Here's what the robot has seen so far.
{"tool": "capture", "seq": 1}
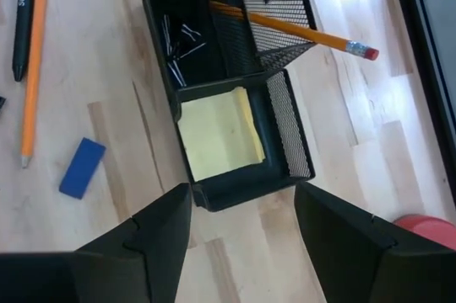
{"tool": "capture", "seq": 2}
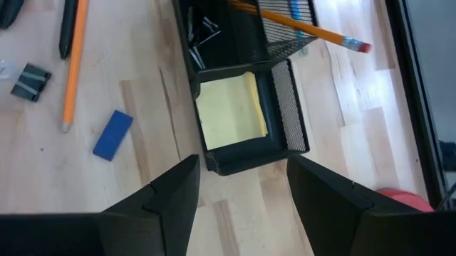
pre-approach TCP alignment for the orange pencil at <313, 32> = right: 5.6 cm, up: 6.2 cm
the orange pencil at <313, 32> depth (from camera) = 17.9 cm
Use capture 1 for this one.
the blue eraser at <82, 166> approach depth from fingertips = 11.7 cm
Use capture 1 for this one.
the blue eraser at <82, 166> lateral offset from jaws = left: 13.1 cm
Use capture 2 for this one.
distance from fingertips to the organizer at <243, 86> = 18.3 cm
